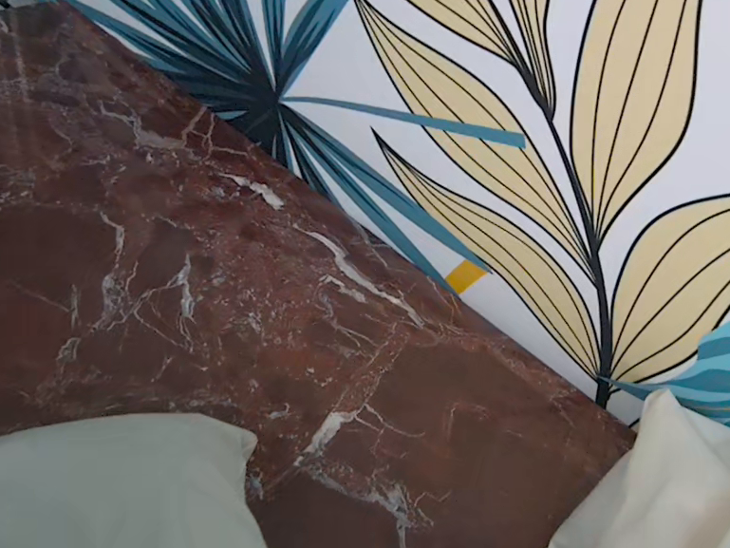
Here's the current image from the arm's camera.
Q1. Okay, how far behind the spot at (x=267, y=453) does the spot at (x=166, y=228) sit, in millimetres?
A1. 107 millimetres

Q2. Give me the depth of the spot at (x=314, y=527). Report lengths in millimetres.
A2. 382 millimetres

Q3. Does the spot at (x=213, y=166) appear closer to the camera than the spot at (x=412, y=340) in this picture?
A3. No

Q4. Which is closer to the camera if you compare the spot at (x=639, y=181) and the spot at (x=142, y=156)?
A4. The spot at (x=639, y=181)

